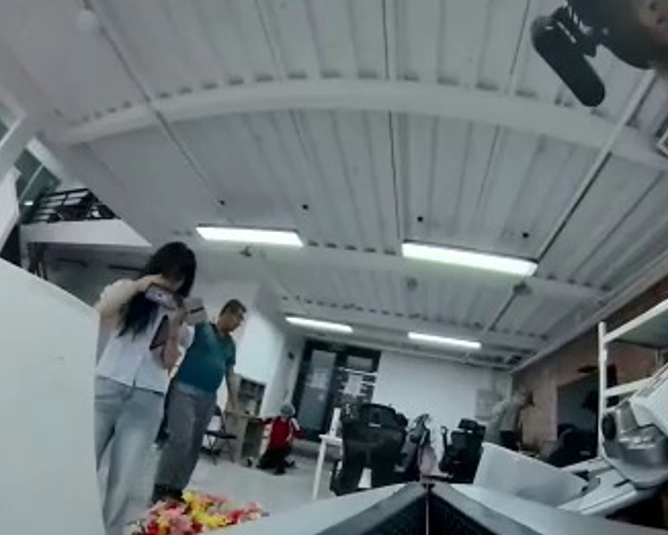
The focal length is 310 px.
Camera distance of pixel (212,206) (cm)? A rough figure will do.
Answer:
395 centimetres or so.
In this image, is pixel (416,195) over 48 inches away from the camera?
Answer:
yes
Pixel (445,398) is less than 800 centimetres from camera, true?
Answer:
yes
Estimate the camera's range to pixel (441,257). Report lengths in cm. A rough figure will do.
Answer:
278 centimetres or so.
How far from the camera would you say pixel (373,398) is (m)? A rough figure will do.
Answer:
I'd say 4.81 metres.
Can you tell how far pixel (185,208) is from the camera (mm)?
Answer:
The depth is 4129 millimetres.
